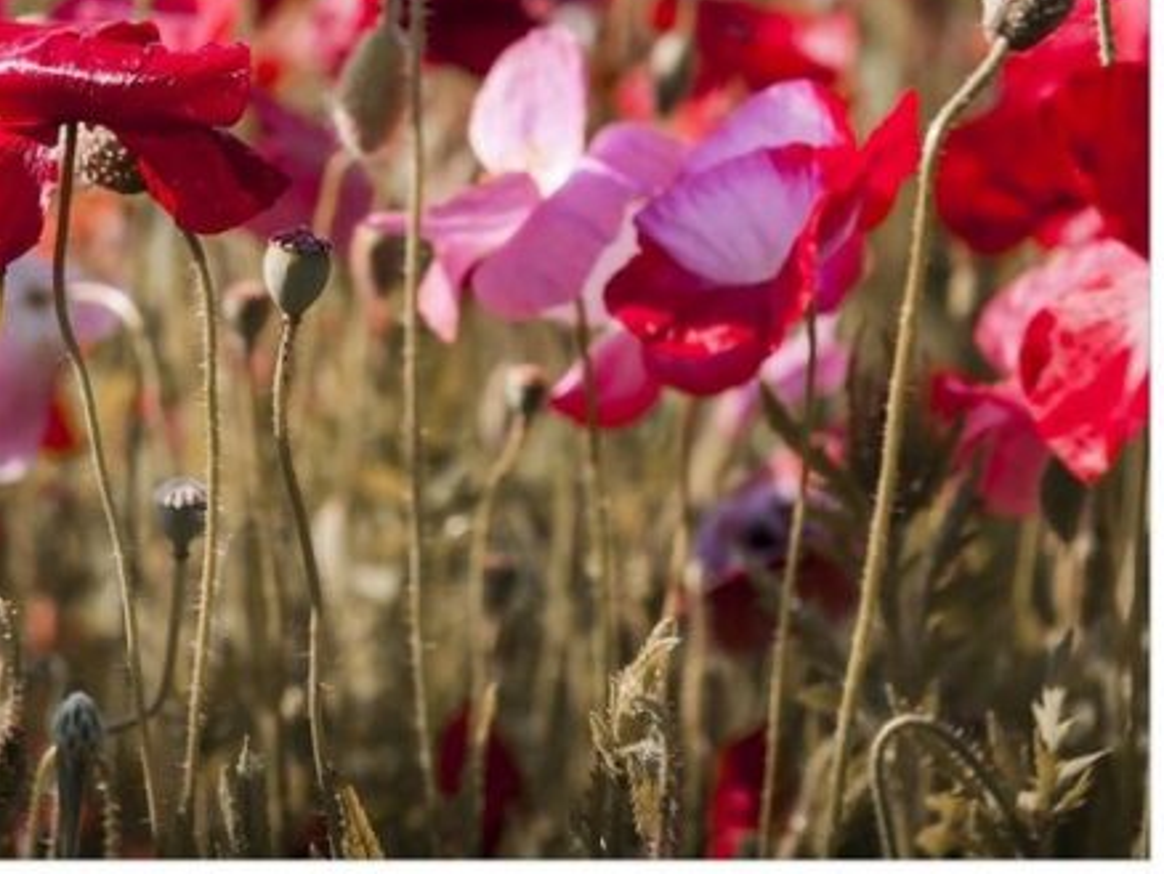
What is the distance between the red poppy flower at (94, 96) and the pink poppy flower at (538, 189), measured point to point in millimetres?
Answer:
127 millimetres
When you look at this photo, can you tell me which of the two, the surface at (1013, 622) or the pink poppy flower at (538, 189), is positioned farther away from the camera that took it?
Answer:
The surface at (1013, 622)
From where the camera stands, is the surface at (936, 487) or the red poppy flower at (94, 96) closer?
Answer:
The red poppy flower at (94, 96)
